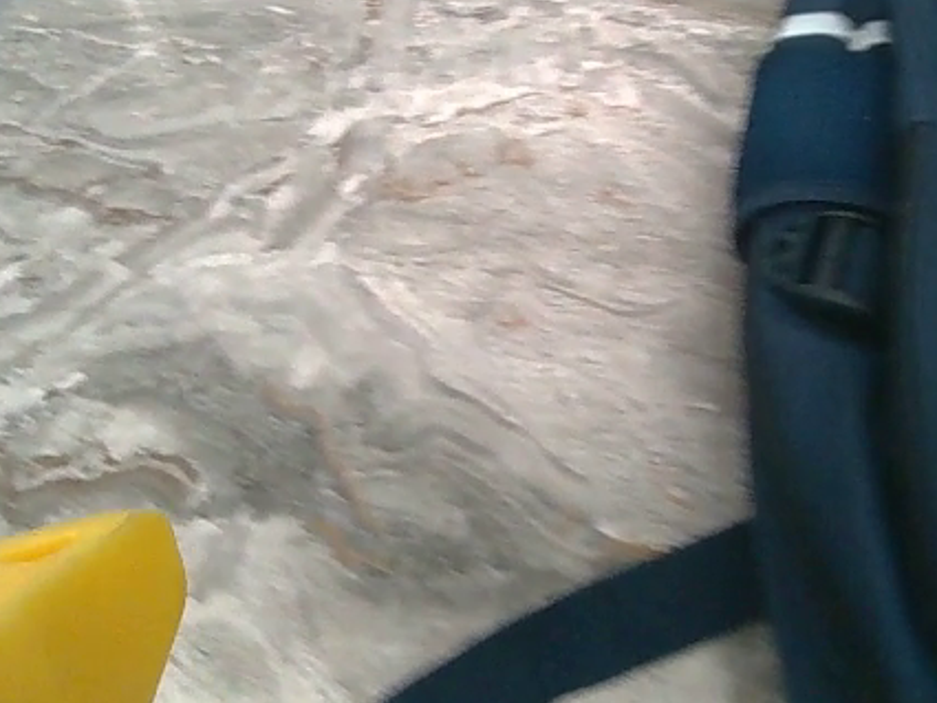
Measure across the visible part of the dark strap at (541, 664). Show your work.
Physical size ≈ 2.2 cm
Edge pixels: (518, 619), (559, 699)
Apparent size = √((559 − 518)² + (699 − 619)²) = 90 px
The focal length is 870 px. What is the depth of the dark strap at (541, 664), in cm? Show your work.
Distance from the camera = focal length × physical size / apparent size = 870 × 2.2 / 90 = 21.3 cm
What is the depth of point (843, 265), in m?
0.234
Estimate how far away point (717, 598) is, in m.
0.227
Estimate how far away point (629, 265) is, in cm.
29.8
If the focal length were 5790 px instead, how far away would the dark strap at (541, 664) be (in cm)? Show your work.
Distance from the camera = focal length × physical size / apparent size = 5790 × 2.2 / 90 = 141.5 cm
